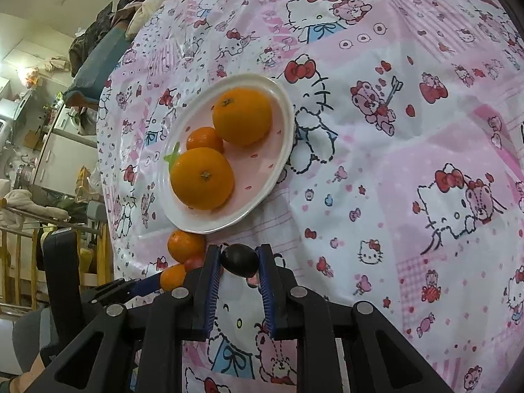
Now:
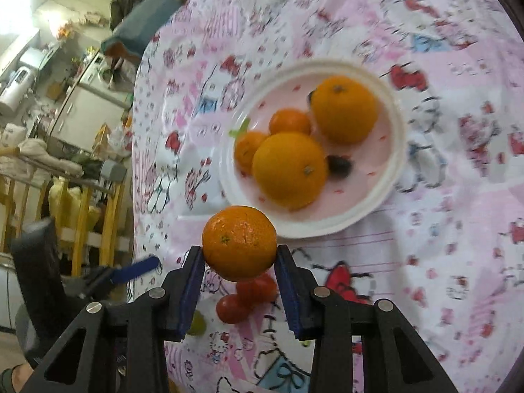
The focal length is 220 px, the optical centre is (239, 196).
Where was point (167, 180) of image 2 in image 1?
[129, 208]
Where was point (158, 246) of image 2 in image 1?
[127, 264]
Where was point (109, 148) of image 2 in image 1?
[91, 190]
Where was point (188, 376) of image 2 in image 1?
hidden
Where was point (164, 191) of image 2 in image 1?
[127, 217]
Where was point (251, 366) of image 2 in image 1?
[205, 353]
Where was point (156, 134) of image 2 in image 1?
[118, 170]
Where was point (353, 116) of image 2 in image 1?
[242, 121]
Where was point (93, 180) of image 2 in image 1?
[81, 223]
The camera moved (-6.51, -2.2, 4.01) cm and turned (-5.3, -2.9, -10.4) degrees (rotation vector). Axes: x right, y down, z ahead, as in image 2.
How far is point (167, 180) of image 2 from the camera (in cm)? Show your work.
Same point in image 1: (129, 208)
Lens distortion: too large to triangulate
Estimated depth ≈ 31.9 cm
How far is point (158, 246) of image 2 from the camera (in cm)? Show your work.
Same point in image 1: (127, 264)
Lens distortion: too large to triangulate
Estimated depth ≈ 28.5 cm
